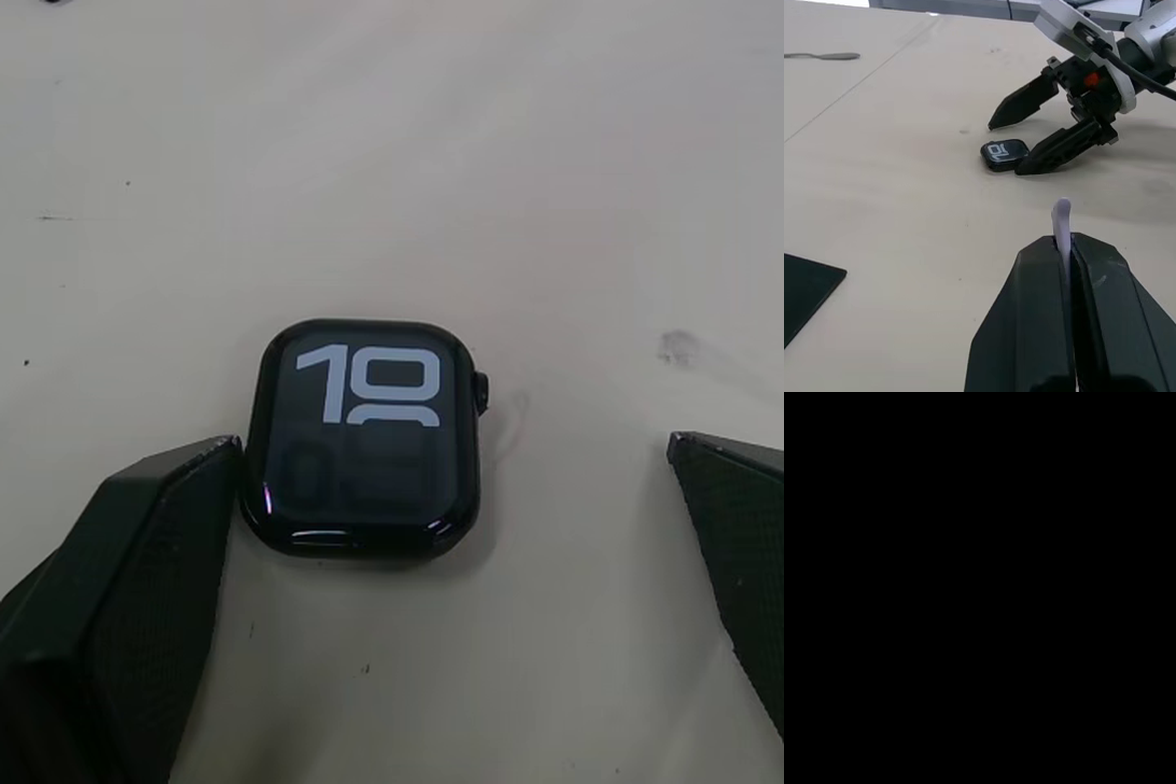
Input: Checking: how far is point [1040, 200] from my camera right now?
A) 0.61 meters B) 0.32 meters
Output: B
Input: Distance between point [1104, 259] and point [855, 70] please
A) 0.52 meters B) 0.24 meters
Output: A
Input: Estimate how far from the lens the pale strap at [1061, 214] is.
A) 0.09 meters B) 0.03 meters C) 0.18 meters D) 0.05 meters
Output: A
